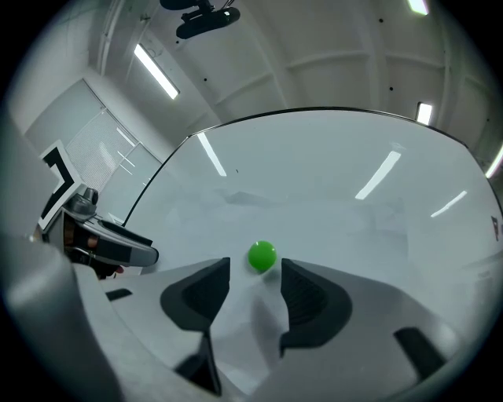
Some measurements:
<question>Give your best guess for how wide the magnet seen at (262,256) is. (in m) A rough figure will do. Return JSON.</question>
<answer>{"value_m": 0.03}</answer>
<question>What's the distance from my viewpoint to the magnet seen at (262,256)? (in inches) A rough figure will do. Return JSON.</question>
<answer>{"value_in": 4}</answer>
